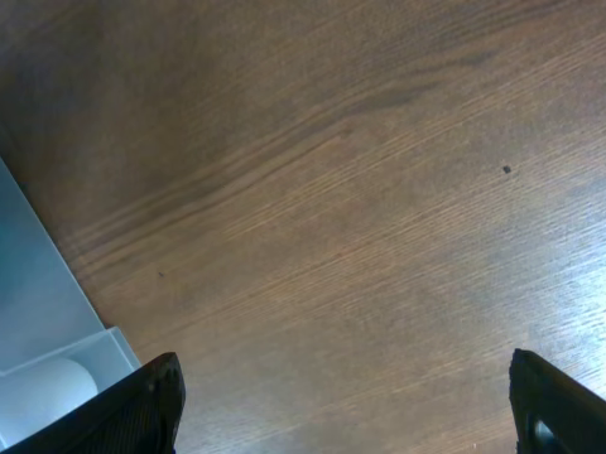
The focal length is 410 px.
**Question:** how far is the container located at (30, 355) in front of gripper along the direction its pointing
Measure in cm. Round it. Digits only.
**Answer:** 19

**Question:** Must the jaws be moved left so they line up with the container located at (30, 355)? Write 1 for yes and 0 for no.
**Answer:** 1

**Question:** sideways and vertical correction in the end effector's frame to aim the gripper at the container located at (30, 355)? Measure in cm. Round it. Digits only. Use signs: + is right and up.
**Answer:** -26, -17

